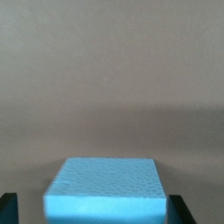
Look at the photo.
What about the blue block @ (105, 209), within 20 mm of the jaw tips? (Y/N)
N
